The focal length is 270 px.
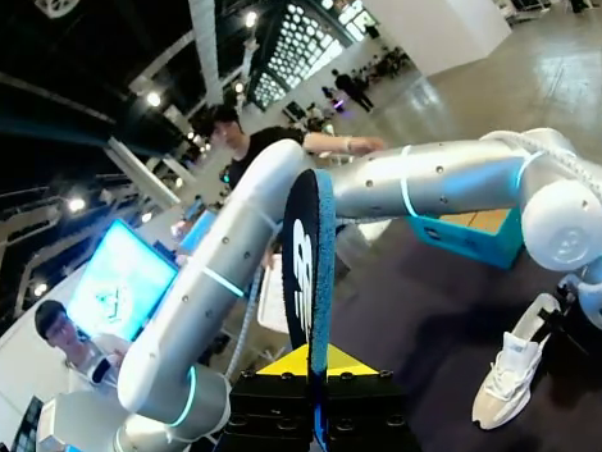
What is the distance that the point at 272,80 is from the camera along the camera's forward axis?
6.81 meters

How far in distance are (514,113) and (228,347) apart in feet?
14.93

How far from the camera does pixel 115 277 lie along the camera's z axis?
1717 mm

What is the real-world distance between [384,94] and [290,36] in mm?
3052

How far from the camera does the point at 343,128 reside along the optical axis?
6.22m

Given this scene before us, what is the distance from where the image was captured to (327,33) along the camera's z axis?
6.00m

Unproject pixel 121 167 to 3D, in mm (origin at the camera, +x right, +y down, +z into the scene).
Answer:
(-4404, -1514, 5430)

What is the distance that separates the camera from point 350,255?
45.64 inches

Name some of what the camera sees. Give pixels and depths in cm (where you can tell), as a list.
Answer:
- insole (310,259)
- shoe (506,374): 31.3 cm

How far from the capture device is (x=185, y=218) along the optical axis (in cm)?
336.3

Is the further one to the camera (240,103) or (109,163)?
(240,103)

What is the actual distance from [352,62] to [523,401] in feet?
25.79

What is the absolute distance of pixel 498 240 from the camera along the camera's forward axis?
19.46 inches

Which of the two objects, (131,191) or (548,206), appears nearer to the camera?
(548,206)

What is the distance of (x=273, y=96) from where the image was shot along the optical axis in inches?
275.11

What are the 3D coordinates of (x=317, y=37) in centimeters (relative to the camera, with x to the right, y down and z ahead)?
(33.8, -519.2, 609.2)

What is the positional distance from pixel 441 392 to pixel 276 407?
590mm

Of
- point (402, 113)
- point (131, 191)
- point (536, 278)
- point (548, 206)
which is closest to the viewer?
point (548, 206)
